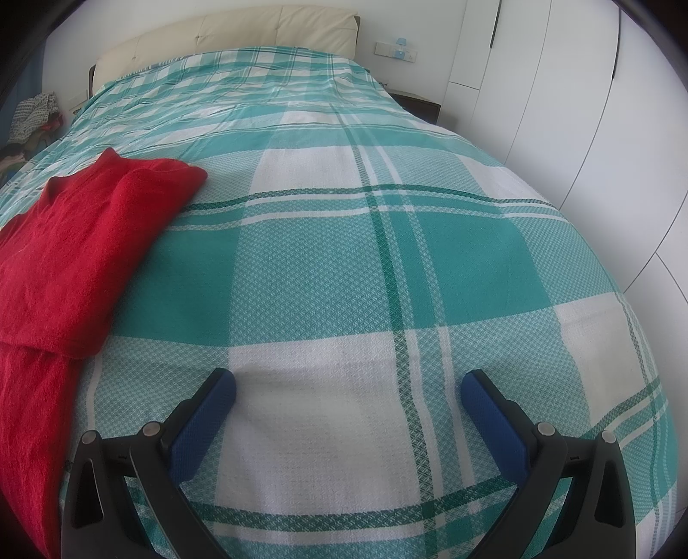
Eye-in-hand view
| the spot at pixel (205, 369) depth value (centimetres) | 9.3 |
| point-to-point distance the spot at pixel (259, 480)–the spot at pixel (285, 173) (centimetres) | 18.4 |
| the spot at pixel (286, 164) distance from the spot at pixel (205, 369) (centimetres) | 15.9 |
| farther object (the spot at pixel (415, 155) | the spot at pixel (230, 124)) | spot at pixel (230, 124) |
